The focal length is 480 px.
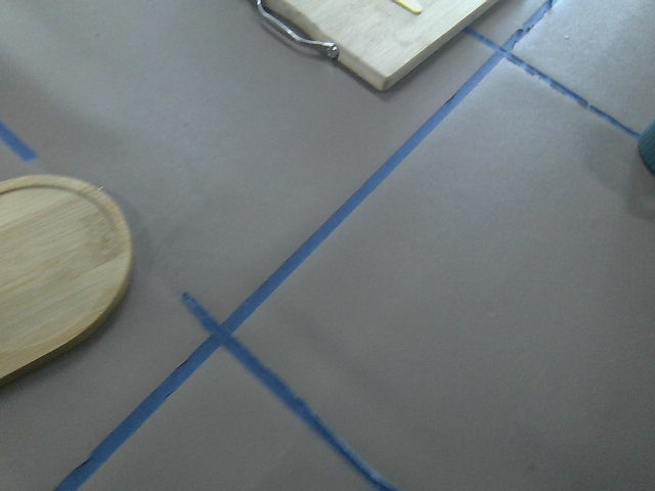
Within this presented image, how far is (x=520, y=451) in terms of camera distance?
28.9 centimetres

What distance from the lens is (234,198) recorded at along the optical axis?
1.197ft

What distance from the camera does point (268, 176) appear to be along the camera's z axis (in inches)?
14.98

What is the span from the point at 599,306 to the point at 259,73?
0.348 meters

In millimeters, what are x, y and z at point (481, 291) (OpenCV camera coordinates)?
(111, 31, 345)

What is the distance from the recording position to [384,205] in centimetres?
37.7

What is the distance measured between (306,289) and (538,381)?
166 millimetres

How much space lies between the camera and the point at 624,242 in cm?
37.9

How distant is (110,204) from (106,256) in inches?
1.79

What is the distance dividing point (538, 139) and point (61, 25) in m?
0.465

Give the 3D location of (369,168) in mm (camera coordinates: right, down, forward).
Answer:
(35, -67, 397)

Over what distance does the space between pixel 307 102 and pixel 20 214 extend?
0.804 ft

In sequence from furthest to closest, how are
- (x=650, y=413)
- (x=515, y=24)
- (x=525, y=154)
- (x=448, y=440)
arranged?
(x=515, y=24) > (x=525, y=154) > (x=650, y=413) > (x=448, y=440)

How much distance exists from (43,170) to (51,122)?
0.053 metres

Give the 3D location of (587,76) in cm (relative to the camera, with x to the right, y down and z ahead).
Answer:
(27.0, -17.9, 49.4)

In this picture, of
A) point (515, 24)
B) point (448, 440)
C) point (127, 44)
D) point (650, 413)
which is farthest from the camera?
point (515, 24)

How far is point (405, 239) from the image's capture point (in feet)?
1.188

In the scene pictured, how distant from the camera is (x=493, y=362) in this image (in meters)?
0.318

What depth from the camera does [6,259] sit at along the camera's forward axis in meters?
0.314

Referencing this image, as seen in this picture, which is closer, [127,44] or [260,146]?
[260,146]

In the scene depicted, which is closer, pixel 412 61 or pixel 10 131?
pixel 10 131

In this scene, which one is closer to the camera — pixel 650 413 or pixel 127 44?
pixel 650 413

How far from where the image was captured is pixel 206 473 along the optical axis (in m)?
0.264
